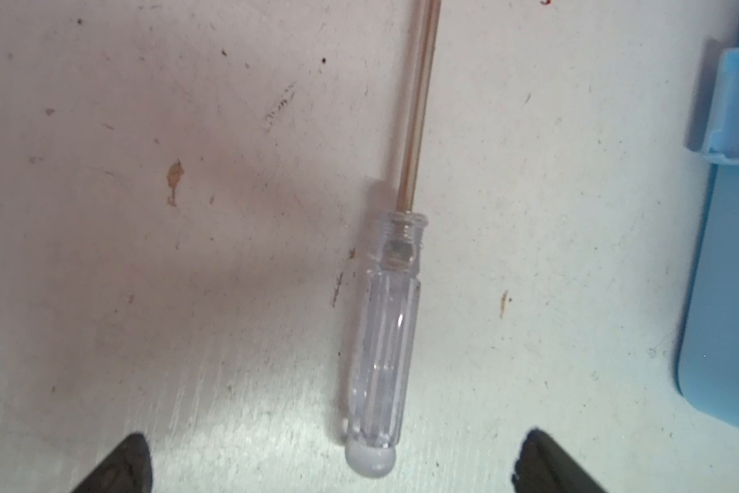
1. Project the fingertip-to-screwdriver @ [382, 358] vector onto the approach axis: how long is it in cm?
Around 4.3 centimetres.
2. Give the horizontal offset in the image from the fingertips to the screwdriver @ [382, 358]. Use cm.
Right by 1.7 centimetres.
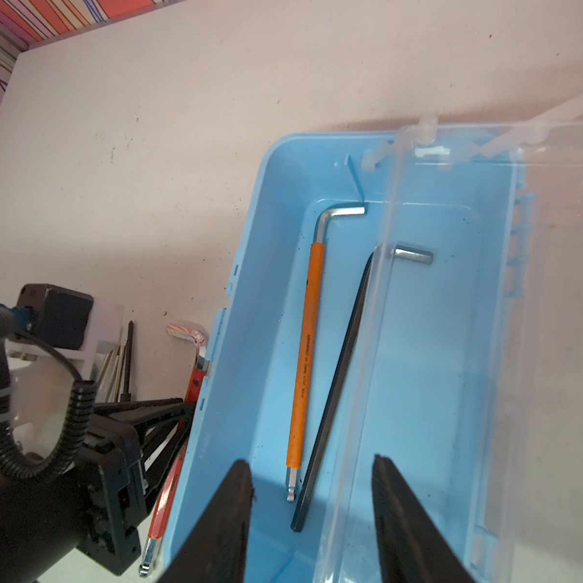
3. Project the fingertip-to-orange-sleeved hex key @ [339, 211] vector onto the approach axis: how long is it in cm?
Around 20.4 centimetres.
4. Give the horizontal offset in the image from the fingertips to the orange-sleeved hex key @ [339, 211]. Use cm.
Right by 3.0 centimetres.
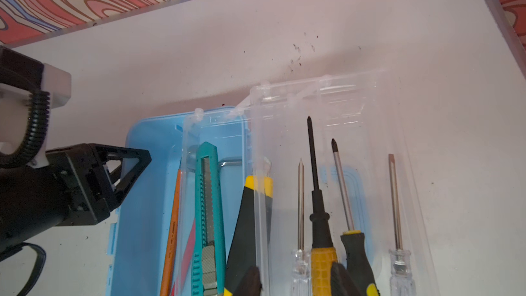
5. Project the fingertip-to-black-and-yellow screwdriver @ [363, 276] vector onto the approach axis: how long is it in cm?
Around 3.9 centimetres.
6. Give the horizontal offset in the image from the fingertips to the black-and-yellow screwdriver @ [363, 276]. Use cm.
Right by 5.3 centimetres.
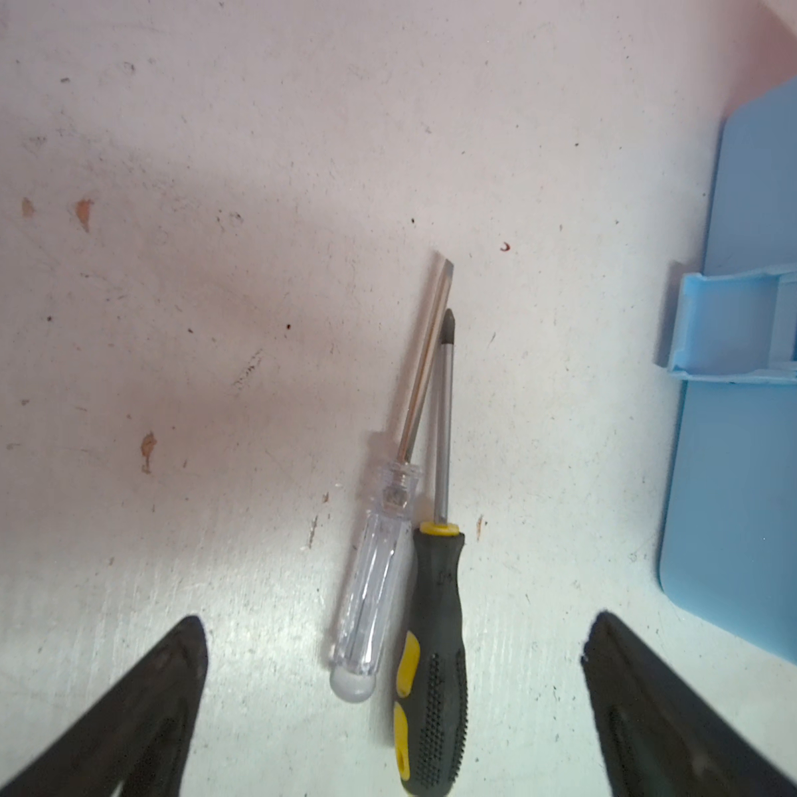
7. Project the fingertip-to-black-and-yellow screwdriver @ [430, 709] vector onto the approach axis: how long is it in cm?
Around 2.6 centimetres.
8. Give the horizontal offset in the image from the fingertips to the black-and-yellow screwdriver @ [430, 709]. Use cm.
Right by 1.4 centimetres.
